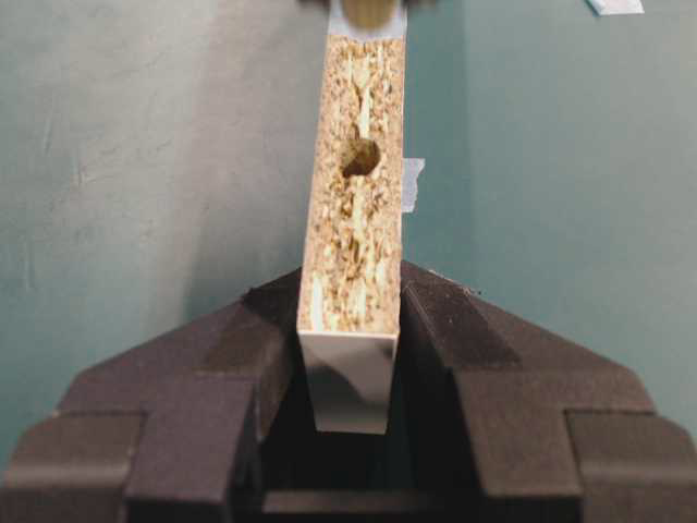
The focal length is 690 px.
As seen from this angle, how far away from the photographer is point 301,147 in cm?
18.3

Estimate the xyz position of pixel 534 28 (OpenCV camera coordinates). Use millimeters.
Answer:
(60, -68, 208)

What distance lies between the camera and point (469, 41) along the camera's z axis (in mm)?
204

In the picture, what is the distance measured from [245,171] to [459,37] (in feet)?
0.256

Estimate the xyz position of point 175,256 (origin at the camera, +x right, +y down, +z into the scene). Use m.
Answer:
(-0.038, 0.000, 0.165)

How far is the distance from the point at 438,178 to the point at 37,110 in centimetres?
11.1

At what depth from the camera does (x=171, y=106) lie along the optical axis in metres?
0.190

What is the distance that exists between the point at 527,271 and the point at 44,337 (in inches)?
4.49

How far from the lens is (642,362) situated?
15.7 cm

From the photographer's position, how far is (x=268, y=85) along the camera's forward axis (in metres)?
0.194

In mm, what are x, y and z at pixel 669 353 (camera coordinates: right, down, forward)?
(77, 22, 158)

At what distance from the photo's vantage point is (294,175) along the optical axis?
0.586 ft

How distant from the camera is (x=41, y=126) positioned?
187mm

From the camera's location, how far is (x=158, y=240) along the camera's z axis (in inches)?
6.59

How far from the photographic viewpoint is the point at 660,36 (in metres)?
0.208

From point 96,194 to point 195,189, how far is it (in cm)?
2.5

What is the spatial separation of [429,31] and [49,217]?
11.9cm

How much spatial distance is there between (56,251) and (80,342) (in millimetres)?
25
